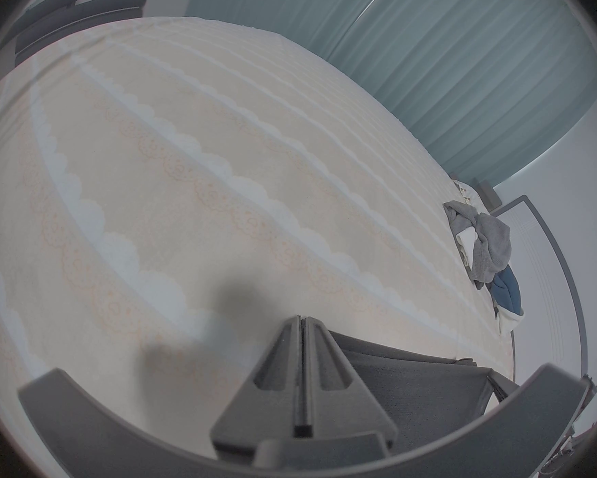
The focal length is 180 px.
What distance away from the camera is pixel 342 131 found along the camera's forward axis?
0.764ft

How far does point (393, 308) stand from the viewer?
5.16 inches

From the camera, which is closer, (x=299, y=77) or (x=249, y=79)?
(x=249, y=79)

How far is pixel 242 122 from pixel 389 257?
0.600ft

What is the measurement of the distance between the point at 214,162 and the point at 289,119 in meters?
0.120

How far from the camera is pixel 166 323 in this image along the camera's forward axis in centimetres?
6.2

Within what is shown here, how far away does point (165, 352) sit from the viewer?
0.056 metres

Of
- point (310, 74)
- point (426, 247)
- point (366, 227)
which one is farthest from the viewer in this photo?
point (310, 74)

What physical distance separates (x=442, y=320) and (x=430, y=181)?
0.422 metres

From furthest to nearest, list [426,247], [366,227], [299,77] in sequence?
[299,77] > [426,247] > [366,227]

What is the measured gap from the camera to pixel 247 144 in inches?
5.02

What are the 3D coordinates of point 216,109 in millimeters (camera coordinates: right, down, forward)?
(-75, -116, 128)

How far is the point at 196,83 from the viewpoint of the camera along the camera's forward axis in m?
0.132

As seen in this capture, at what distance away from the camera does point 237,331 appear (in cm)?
7.5

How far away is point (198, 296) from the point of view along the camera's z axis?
74 millimetres

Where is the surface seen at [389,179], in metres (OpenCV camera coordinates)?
(0.139, -0.089, 0.242)

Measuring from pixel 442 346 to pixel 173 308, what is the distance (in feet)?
0.815

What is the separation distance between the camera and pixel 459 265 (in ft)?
0.897

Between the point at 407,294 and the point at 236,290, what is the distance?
150 mm

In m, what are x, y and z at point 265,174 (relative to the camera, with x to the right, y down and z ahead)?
(-0.024, -0.047, 0.123)

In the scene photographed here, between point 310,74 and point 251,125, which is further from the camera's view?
point 310,74

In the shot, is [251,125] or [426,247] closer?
[251,125]

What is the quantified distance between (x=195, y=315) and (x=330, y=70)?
3.057 feet
